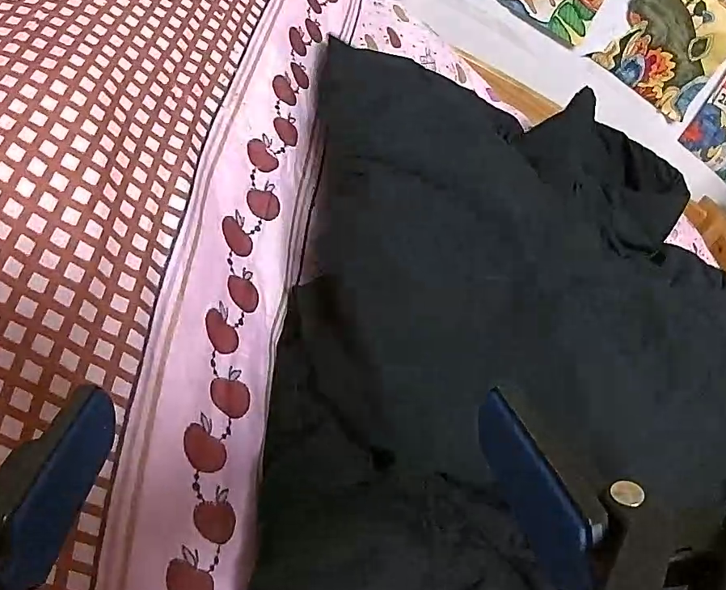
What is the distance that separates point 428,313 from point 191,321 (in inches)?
4.93

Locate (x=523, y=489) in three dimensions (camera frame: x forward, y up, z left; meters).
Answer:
(0.092, -0.039, -0.033)

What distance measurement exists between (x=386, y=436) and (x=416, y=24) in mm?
379

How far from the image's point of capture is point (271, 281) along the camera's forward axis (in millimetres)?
211

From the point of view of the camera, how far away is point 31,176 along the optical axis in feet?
0.444

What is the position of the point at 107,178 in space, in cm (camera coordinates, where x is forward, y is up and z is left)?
(15.9, 4.1, 9.1)

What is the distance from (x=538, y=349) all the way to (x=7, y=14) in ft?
1.094

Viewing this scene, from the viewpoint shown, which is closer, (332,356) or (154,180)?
(154,180)

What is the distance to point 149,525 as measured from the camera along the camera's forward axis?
0.131 metres

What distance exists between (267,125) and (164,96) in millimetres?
62

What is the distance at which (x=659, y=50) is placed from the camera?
640 mm

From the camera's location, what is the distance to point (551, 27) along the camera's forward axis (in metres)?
0.638

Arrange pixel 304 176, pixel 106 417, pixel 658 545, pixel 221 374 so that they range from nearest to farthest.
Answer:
pixel 658 545 → pixel 106 417 → pixel 221 374 → pixel 304 176

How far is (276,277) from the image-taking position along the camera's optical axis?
0.214m

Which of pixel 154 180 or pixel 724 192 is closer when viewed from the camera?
pixel 154 180

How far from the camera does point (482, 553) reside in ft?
0.589

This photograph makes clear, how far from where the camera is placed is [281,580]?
14.3 centimetres
